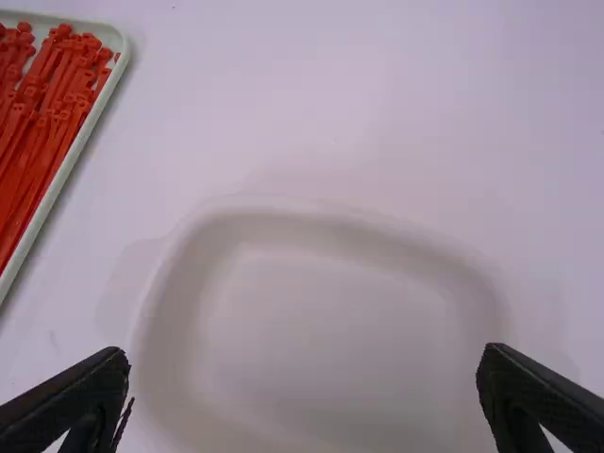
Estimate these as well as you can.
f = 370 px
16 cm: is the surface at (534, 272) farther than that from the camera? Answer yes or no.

Yes.

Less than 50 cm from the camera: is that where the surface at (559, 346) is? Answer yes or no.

Yes.

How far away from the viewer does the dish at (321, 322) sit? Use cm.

About 22.0 cm from the camera.

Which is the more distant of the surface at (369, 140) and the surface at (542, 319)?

My answer is the surface at (369, 140).

